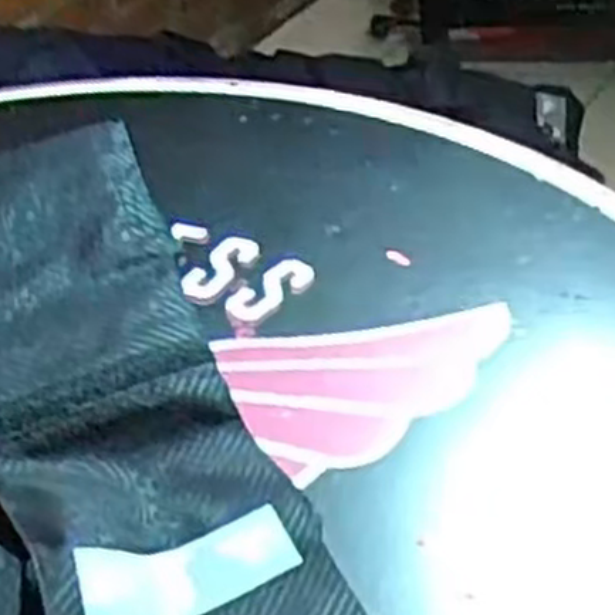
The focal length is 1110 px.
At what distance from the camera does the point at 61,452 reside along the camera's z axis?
0.559 meters

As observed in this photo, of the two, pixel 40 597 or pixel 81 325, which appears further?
pixel 81 325

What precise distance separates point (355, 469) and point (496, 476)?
70 mm

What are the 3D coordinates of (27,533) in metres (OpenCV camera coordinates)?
(-0.128, 0.103, 0.515)

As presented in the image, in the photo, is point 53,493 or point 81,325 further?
point 81,325

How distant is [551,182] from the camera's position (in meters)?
0.723

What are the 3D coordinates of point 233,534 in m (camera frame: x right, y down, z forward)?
(-0.035, 0.108, 0.532)

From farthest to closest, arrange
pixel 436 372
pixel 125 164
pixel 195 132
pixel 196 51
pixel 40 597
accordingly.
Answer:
pixel 196 51, pixel 195 132, pixel 125 164, pixel 436 372, pixel 40 597

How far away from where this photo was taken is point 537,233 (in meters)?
0.678

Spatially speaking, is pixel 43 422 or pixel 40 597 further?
pixel 43 422

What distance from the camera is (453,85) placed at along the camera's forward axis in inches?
53.79

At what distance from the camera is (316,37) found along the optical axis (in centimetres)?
217.9

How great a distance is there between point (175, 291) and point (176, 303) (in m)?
0.012

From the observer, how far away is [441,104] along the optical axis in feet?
4.556

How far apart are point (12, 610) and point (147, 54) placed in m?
1.125

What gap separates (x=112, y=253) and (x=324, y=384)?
5.82 inches

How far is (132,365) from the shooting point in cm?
57.9

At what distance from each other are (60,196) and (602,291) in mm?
327

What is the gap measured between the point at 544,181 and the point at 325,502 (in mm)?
296

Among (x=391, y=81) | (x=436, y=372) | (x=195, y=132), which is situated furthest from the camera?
(x=391, y=81)

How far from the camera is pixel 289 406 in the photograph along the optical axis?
0.595m

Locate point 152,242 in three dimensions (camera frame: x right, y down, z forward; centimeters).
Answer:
(-9.0, -3.8, 65.8)

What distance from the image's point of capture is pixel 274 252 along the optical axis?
0.697 meters
